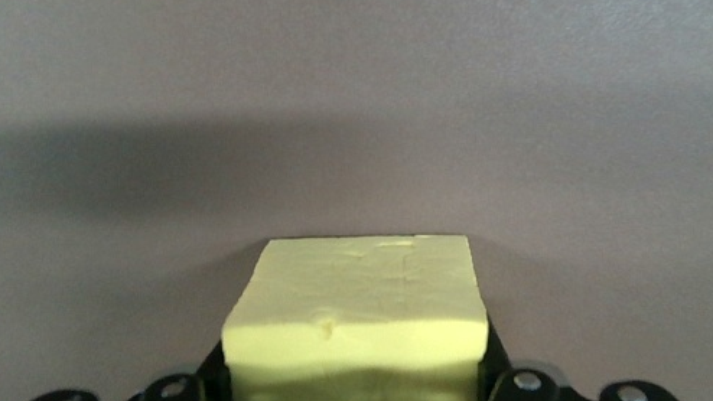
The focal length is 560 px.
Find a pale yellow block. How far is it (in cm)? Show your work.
Pixel: (355, 336)
Endpoints: (224, 350), (484, 350)
Size in pixels = 484 - 224 = 260 px
Actual size ≈ 5.6 cm
Distance = focal length · actual size / size in pixels = 560 · 5.6 / 260 = 12.1 cm
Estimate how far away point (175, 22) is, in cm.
17.3
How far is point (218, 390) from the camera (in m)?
0.119
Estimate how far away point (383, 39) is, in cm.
17.2
